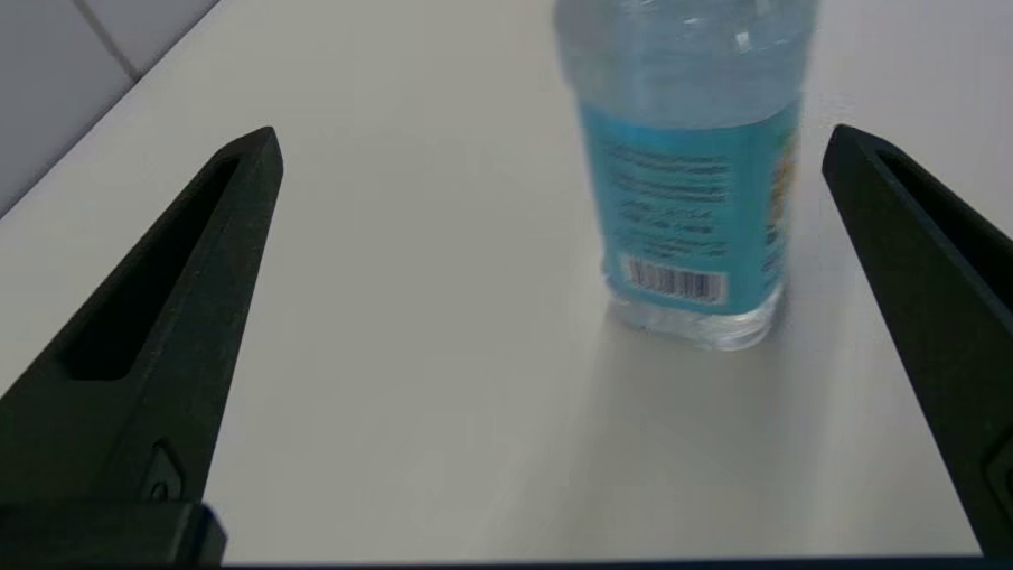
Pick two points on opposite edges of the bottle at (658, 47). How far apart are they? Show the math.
Actual span ≈ 5.5 cm
Edges: (556, 34), (807, 67)
Span in the image = sqrt((807 - 556)^2 + (67 - 34)^2) = 253 px
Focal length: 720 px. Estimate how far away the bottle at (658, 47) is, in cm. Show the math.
Distance = focal length * actual span / span in the image = 720 * 5.5 / 253 = 15.7 cm
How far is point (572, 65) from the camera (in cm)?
16.6
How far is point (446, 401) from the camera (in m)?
0.25
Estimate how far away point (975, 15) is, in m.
0.32
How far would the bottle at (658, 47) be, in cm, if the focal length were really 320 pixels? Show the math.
Distance = focal length * actual span / span in the image = 320 * 5.5 / 253 = 7.0 cm
